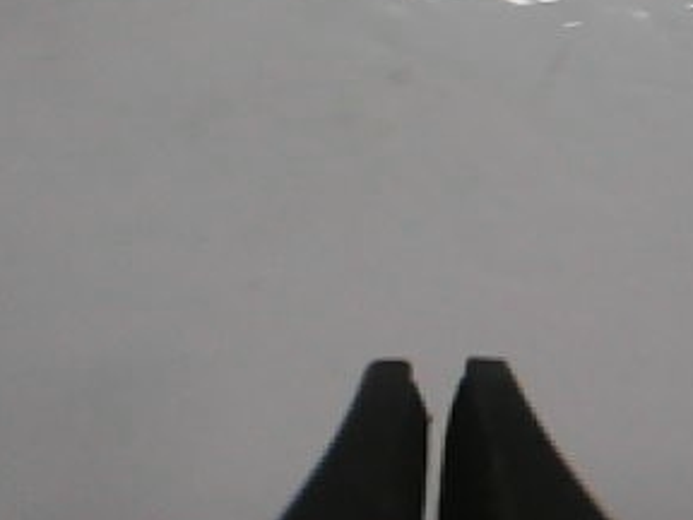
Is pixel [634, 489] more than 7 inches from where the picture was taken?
yes

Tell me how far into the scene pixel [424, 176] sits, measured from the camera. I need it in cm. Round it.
about 26 centimeters

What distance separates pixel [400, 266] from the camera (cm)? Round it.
about 26 centimeters

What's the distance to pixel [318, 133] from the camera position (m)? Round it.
about 0.26 meters

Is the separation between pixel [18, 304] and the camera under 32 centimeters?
yes

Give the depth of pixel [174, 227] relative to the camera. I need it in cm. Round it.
about 26 centimeters

